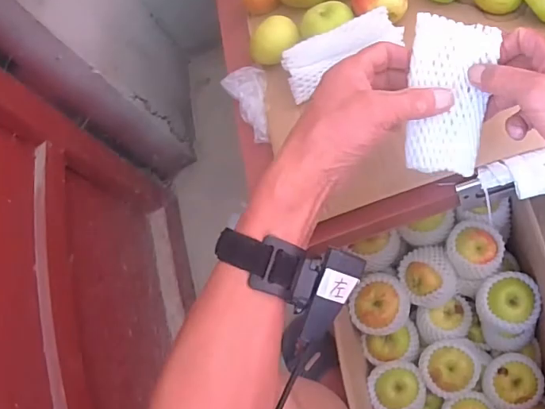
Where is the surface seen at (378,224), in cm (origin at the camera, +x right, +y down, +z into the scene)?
(10.0, 1.9, 45.5)

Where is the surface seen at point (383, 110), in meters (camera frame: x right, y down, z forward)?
(0.071, -0.065, 0.321)

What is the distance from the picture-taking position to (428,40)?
345 mm

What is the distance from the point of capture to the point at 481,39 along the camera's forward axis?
0.33 metres

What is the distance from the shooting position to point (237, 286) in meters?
0.31

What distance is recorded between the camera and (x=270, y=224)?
12.40 inches

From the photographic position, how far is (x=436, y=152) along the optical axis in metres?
0.35

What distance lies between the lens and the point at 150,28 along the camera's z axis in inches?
41.27

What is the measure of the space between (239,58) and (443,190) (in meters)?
0.33

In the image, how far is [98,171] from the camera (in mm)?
832

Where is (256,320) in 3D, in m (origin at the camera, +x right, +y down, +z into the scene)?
(-0.011, 0.073, 0.309)

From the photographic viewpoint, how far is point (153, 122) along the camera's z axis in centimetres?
94.4

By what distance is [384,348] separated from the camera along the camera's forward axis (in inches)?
25.28
